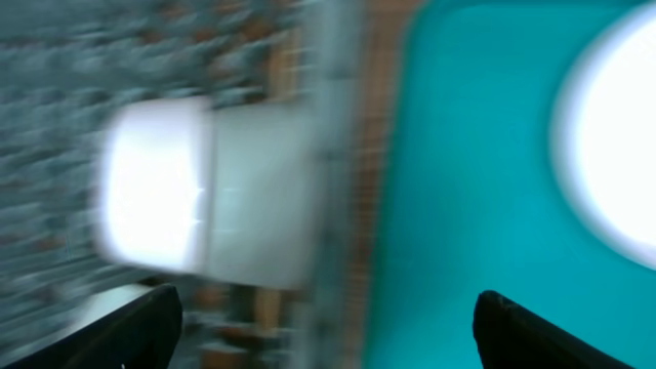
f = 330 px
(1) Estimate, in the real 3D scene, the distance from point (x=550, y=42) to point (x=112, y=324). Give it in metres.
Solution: 0.30 metres.
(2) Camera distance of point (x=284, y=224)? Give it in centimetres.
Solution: 18 centimetres.
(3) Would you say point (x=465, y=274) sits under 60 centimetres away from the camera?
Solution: Yep.
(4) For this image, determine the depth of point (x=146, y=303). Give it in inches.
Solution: 3 inches.
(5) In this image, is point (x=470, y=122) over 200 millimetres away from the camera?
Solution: Yep.
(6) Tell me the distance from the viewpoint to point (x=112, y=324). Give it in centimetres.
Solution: 7 centimetres.
